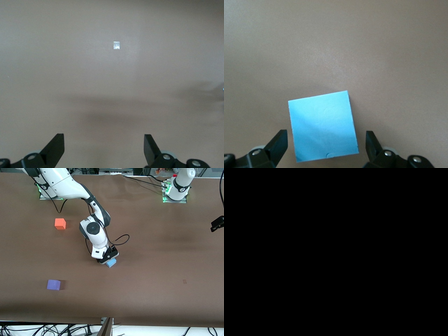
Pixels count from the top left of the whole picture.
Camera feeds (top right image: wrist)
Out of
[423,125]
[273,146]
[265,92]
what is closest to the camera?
[273,146]

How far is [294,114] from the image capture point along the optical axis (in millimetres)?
131

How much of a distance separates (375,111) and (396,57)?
0.08 meters

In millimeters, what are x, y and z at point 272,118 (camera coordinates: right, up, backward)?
(-92, -49, -194)

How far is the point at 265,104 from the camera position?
19.7 centimetres

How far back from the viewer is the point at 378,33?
0.20 meters

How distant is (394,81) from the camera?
18.9 centimetres

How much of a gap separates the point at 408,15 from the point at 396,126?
0.16 meters

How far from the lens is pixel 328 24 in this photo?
0.676 feet

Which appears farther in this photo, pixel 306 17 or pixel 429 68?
pixel 306 17

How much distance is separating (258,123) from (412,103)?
0.22 m

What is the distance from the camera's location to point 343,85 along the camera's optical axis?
193 mm

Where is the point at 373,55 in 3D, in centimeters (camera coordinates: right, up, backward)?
(5.3, 4.3, -19.5)

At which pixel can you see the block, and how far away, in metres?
(322, 125), 0.128 metres

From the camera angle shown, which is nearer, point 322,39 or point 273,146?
point 273,146

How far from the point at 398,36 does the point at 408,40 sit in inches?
0.64

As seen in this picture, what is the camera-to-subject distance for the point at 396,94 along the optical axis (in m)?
0.19

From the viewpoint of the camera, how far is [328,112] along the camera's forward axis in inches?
5.09
